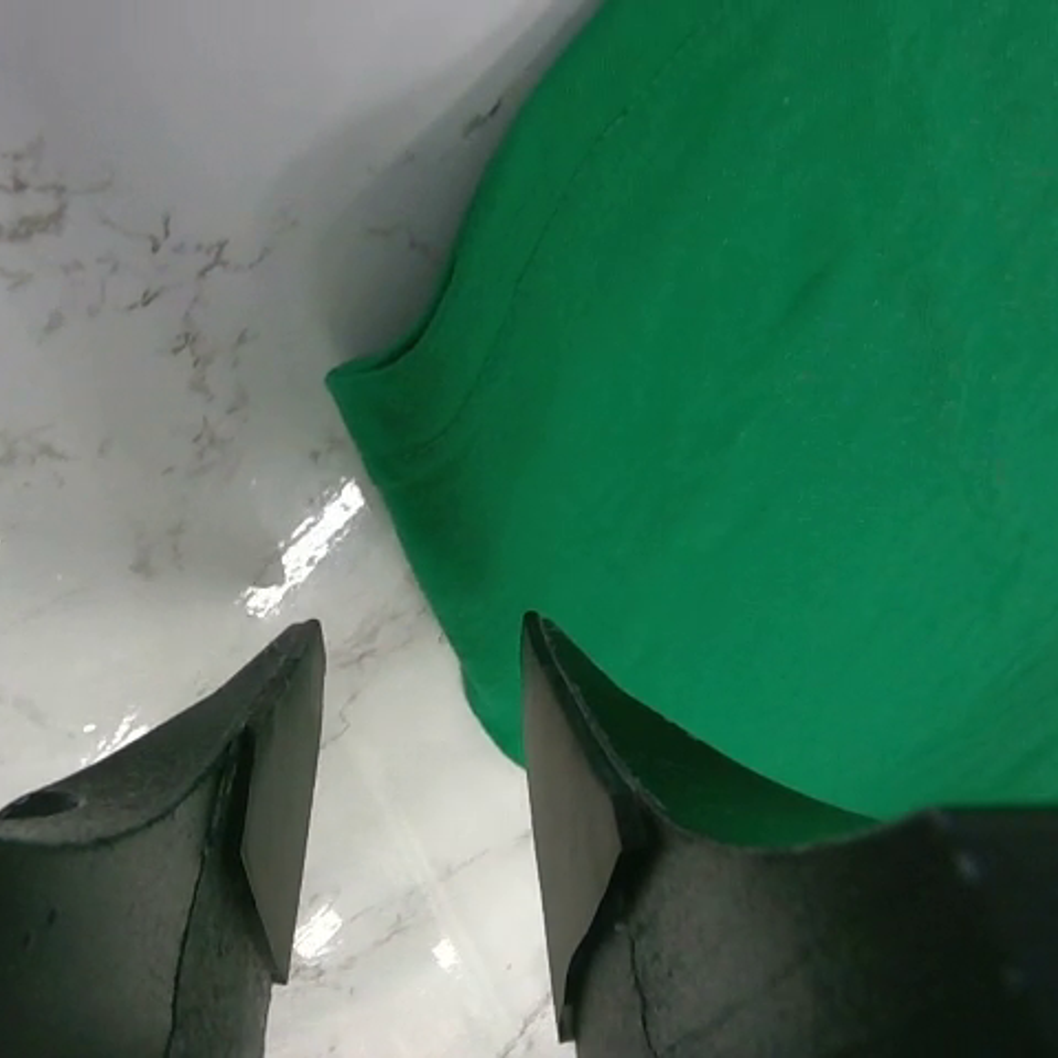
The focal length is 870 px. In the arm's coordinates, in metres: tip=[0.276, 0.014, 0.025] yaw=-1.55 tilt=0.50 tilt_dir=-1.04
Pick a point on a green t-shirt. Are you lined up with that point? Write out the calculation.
Green t-shirt: pixel (750, 402)
Where the gripper would land: (372, 575)
Gap right in the picture: about 0.082 m
Gap up in the picture: about 0.019 m
Picture right, in the arm's axes = (cos(yaw), sin(yaw)) = (cos(-1.55), sin(-1.55)) = (0.021, -1.000)
Picture up, in the arm's axes = (-sin(yaw), cos(yaw)) = (1.000, 0.021)
Move = gap right * picture right + gap up * picture up = 0.082 * (0.021, -1.000) + 0.019 * (1.000, 0.021) = (0.021, -0.082) m
Goal = tip + move = (0.276, 0.014) + (0.021, -0.082) = (0.297, -0.068) m
Distance to move = sqrt(0.021^2 + (-0.082)^2) = 0.085 m
Lined up (within 0.02 m)? 0.085 >= 0.02, so no
